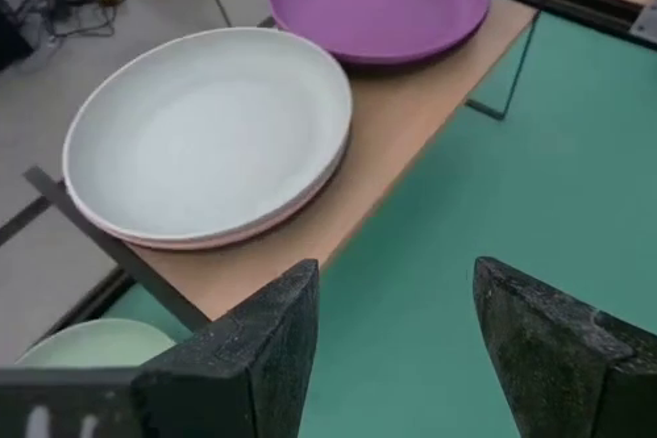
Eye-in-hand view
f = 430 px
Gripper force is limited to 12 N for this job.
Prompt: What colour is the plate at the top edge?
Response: Purple

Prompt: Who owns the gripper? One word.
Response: Unknown

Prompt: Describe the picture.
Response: A dark two-jawed gripper is over a green surface, near a wooden board holding stacked pale plates and a purple plate, with a light green plate at the lower left.

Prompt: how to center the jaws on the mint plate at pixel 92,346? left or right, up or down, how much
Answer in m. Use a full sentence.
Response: In the plane at right angles to the fingers, the tool must move to align with the mint plate at pixel 92,346 by 0.261 m to the left and 0.198 m down.

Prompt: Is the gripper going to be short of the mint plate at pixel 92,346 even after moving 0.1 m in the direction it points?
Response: Yes.

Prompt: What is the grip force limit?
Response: The grip force limit is 12 N.

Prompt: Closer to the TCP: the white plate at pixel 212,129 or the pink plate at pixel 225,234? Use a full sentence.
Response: Of the white plate at pixel 212,129 and the pink plate at pixel 225,234, the one with less distance to the fingertips is the pink plate.

